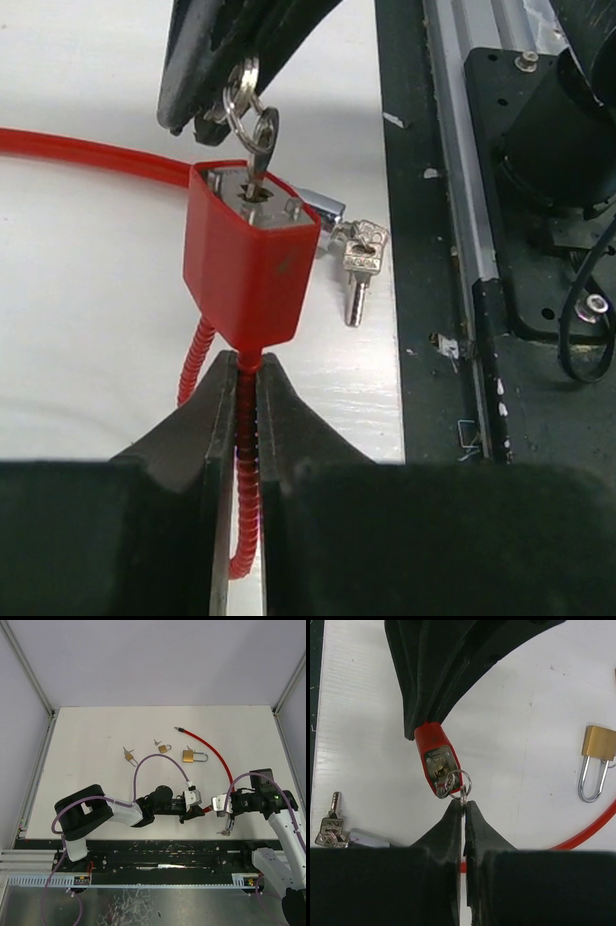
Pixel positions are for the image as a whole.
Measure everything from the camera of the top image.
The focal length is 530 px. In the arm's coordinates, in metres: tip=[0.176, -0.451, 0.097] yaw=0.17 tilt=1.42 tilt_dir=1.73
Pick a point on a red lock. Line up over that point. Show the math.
Red lock: at (245, 264)
Spot straight below the gripper: (245, 363)
Offset right in the picture ~ -0.002 m
Offset up in the picture ~ -0.002 m
Picture right, in the arm's axes = (cos(yaw), sin(yaw)) = (cos(0.17), sin(0.17)) = (0.986, 0.169)
Picture up, in the arm's axes = (-sin(yaw), cos(yaw)) = (-0.169, 0.986)
Move = offset right * picture right + offset up * picture up = -0.002 * (0.986, 0.169) + (-0.002) * (-0.169, 0.986) = (-0.002, -0.002) m
Target = tip + move = (0.176, -0.451) + (-0.002, -0.002) = (0.174, -0.453) m
Distance to move = sqrt((-0.002)**2 + (-0.002)**2) = 0.003 m
Already lined up (within 0.02 m)? 0.003 < 0.02, so yes
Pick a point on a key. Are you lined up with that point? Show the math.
Key: at (258, 144)
Spot straight below the gripper: (245, 363)
Offset right in the picture ~ 0.000 m
Offset up in the picture ~ 0.021 m
Picture right, in the arm's axes = (cos(yaw), sin(yaw)) = (cos(0.17), sin(0.17)) = (0.986, 0.169)
Picture up, in the arm's axes = (-sin(yaw), cos(yaw)) = (-0.169, 0.986)
Move = offset right * picture right + offset up * picture up = 0.000 * (0.986, 0.169) + 0.021 * (-0.169, 0.986) = (-0.004, 0.021) m
Target = tip + move = (0.176, -0.451) + (-0.004, 0.021) = (0.172, -0.430) m
Distance to move = sqrt((-0.004)**2 + 0.021**2) = 0.021 m
Lined up (within 0.02 m)? 0.021 >= 0.02, so no
